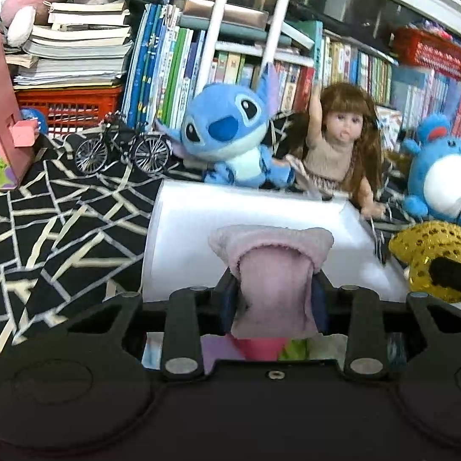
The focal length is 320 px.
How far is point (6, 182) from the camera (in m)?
0.361
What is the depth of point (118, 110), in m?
0.524
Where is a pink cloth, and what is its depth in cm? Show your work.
Location: (274, 262)
Edges: (271, 226), (271, 338)
Apparent span = 338 − 226 = 112 px
Physical span ≈ 4.9 cm
Distance from the camera = focal length × physical span ÷ apparent span = 320 × 4.9 ÷ 112 = 14.0 cm
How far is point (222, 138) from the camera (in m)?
0.486
